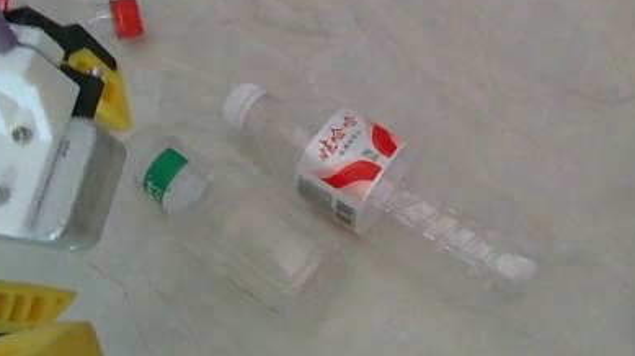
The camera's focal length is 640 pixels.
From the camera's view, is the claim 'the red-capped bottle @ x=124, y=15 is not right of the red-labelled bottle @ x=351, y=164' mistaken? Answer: no
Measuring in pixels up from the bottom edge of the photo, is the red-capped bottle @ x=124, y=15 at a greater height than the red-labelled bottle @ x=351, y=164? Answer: yes
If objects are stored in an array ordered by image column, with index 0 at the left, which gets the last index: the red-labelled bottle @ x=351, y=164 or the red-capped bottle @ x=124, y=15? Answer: the red-labelled bottle
